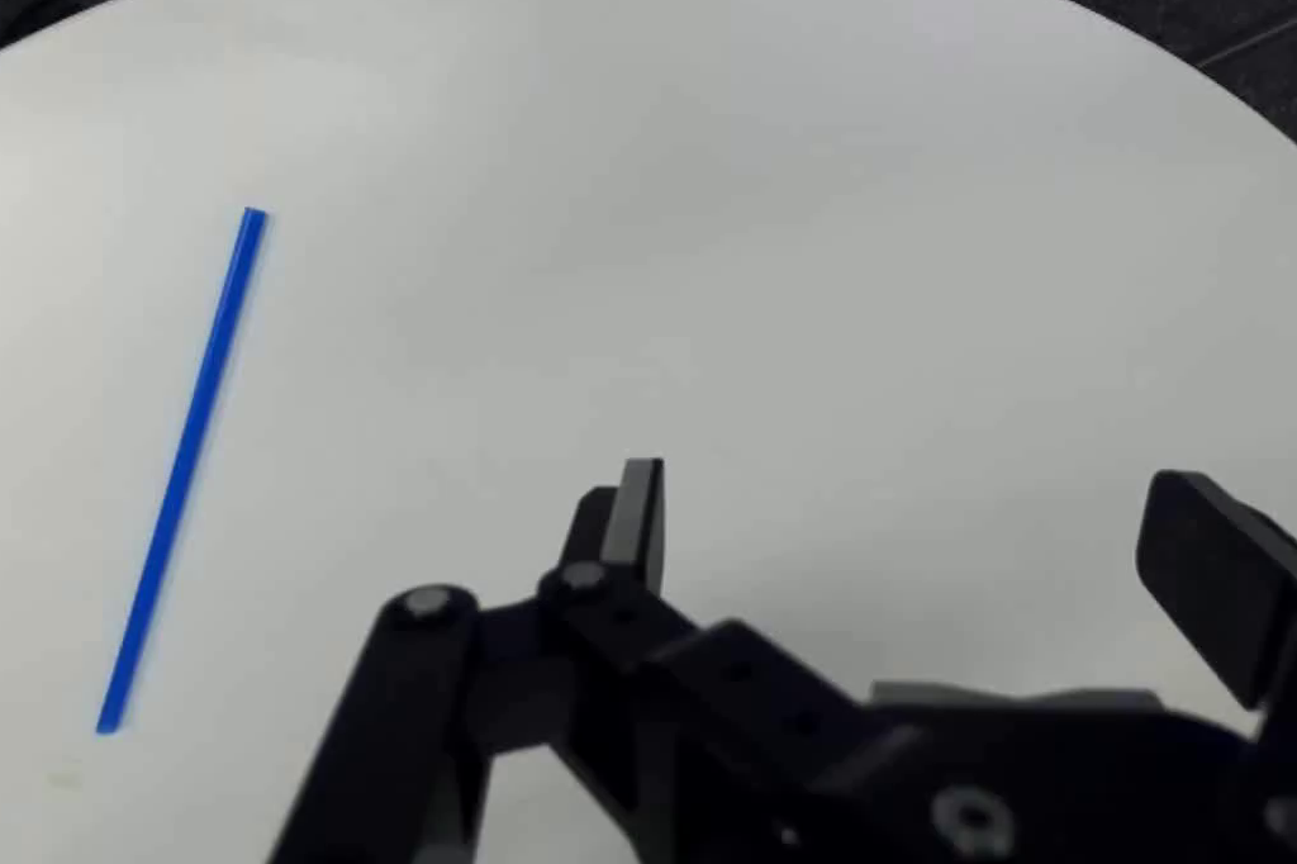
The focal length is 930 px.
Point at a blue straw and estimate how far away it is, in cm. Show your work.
Position in the image: (185, 457)
Opposite edges: (107, 732), (257, 210)
Apparent span = √((257 − 107)² + (732 − 210)²) = 543 px
Real span ≈ 24.1 cm
Depth = focal length × real span ÷ apparent span = 930 × 24.1 ÷ 543 = 41.3 cm
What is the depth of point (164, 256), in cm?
40.1
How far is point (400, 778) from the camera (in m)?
0.083
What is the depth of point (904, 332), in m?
0.471
